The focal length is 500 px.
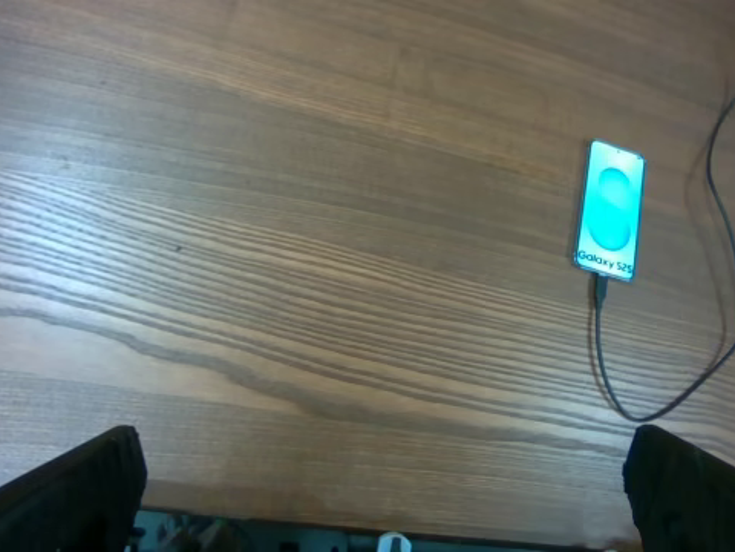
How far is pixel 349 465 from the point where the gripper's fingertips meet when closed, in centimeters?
34.8

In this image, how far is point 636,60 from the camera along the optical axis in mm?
568

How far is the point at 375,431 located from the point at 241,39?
0.382m

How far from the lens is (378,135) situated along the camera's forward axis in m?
0.482

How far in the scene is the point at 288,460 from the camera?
410 mm

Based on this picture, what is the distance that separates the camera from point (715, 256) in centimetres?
53.7

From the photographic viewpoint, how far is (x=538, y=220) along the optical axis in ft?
1.637

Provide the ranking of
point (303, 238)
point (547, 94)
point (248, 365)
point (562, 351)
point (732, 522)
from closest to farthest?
point (732, 522), point (248, 365), point (303, 238), point (562, 351), point (547, 94)

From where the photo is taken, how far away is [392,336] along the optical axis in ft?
1.465

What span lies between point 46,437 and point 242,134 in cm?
29.0

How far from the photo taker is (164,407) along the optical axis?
0.399 meters

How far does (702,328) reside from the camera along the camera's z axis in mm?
515

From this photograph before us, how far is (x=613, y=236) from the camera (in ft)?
1.663

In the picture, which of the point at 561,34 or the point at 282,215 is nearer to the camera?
the point at 282,215

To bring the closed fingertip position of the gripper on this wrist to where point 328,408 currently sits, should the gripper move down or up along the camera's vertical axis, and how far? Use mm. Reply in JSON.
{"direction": "down", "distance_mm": 79}

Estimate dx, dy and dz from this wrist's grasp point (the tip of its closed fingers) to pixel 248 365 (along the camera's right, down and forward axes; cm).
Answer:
(-10.1, 4.1, 32.2)

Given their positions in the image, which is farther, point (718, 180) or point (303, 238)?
point (718, 180)

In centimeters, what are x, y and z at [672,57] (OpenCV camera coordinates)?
(37.0, -26.4, 58.1)

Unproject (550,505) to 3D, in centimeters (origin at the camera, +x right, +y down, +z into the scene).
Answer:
(16.8, 21.0, 44.7)

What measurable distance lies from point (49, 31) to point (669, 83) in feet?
2.130

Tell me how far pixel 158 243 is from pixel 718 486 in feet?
1.387

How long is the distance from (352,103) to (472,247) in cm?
18.1

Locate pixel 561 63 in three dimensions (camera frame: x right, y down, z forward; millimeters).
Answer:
(217, -237, 544)

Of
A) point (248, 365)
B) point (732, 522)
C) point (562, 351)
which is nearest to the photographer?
point (732, 522)

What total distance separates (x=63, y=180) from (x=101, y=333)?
13.1 cm

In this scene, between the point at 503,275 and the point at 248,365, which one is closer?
the point at 248,365

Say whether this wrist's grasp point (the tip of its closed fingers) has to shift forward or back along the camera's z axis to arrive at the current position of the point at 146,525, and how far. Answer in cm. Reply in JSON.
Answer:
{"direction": "forward", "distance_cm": 26.0}
